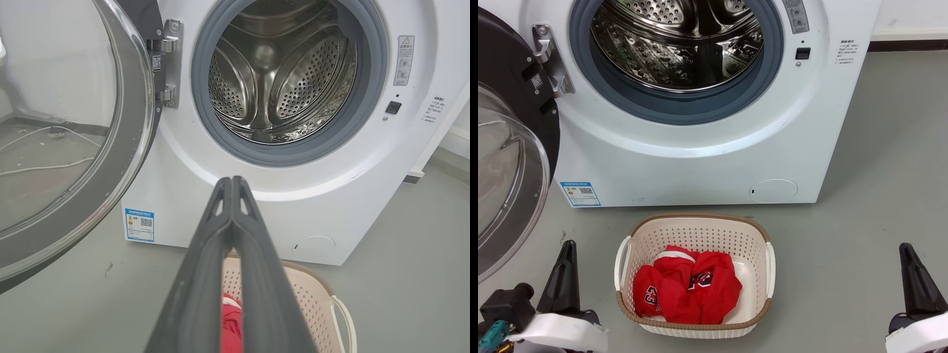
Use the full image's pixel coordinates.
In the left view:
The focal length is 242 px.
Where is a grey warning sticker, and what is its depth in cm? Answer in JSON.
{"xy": [404, 59], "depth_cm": 39.7}
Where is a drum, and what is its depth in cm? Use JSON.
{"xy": [277, 78], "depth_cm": 78.6}
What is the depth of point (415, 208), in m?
1.049
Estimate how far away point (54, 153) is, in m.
0.275
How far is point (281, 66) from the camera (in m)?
0.766
